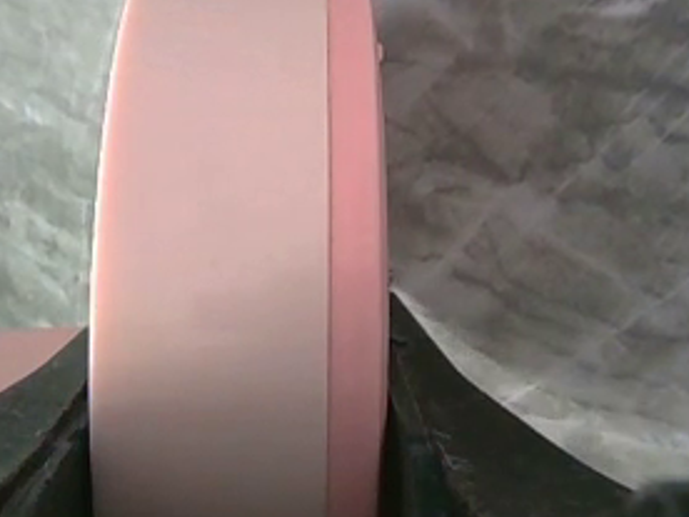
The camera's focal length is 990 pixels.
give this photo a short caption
pink object between dark gripper fingers
If I'm looking through this camera, how far away is the spot at (133, 11)?
As far as I can tell, the spot at (133, 11) is 4.1 in from the camera.
Which one's nearer, the pink disc @ (228, 290) or the spot at (522, 315)?
In the depth comparison of the pink disc @ (228, 290) and the spot at (522, 315), the closer one is the pink disc @ (228, 290).
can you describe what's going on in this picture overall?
a smooth pink object with a darker pink strip along its right side fills the middle of the view, with dark gripper fingers on either side of it. behind it is a grey, mottled surface with pale streaks. a bit of something else pink shows at the left edge.
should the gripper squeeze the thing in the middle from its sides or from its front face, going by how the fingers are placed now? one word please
sides
